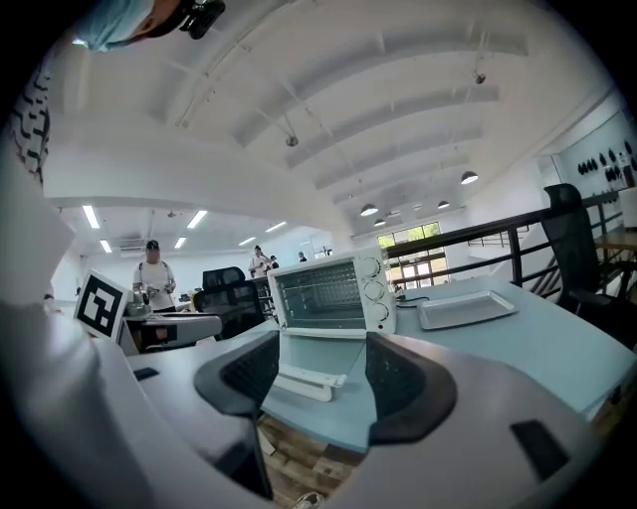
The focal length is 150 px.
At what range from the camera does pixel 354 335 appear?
40.7cm

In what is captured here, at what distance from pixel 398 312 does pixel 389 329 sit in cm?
20.1

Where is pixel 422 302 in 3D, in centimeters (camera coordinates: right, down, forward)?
(40.3, 17.3, 52.5)

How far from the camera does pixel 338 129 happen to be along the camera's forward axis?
2600 mm

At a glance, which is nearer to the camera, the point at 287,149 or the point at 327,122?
the point at 327,122

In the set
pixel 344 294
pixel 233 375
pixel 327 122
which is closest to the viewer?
pixel 233 375

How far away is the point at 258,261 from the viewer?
3.650 metres

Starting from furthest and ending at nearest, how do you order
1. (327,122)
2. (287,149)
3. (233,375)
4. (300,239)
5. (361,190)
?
(300,239)
(361,190)
(287,149)
(327,122)
(233,375)

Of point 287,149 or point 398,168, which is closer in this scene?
point 287,149

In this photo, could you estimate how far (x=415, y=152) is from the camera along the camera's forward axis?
3.148 m

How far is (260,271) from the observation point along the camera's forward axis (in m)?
3.585

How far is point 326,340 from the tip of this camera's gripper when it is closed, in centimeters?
41.6

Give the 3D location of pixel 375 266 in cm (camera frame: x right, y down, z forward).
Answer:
(13.6, 1.9, 36.7)

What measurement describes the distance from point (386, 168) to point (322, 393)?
499.8cm

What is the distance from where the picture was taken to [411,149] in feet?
10.135

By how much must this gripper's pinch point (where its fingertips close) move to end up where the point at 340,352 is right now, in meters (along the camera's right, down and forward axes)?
(0.060, 0.208, 0.274)

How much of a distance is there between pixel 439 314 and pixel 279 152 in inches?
148.89

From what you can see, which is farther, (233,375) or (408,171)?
(408,171)

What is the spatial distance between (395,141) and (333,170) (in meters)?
1.788

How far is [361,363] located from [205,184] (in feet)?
9.003

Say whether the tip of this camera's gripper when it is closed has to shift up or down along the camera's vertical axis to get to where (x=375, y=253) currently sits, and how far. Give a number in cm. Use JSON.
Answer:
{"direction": "up", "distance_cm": 7.0}

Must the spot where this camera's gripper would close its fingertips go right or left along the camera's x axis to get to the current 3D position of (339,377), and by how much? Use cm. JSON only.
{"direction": "right", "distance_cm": 3.9}

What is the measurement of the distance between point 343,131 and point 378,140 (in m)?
0.931

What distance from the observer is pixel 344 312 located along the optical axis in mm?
615

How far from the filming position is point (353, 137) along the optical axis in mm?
2801

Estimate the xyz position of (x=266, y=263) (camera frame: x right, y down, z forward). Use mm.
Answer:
(-1400, 110, 3640)

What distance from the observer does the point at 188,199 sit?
1566mm
